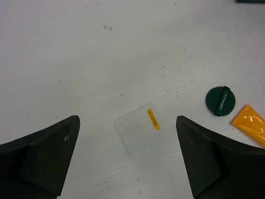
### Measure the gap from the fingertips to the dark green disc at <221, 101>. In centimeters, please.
It measures 20.7 centimeters.

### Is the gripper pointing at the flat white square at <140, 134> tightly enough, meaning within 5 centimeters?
No

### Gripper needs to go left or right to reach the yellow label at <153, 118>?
Right, no doubt.

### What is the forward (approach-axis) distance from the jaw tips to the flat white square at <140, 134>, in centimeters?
About 5.1 centimeters, forward only.

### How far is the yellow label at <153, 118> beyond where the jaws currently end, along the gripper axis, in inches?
Looks like 2.9 inches.

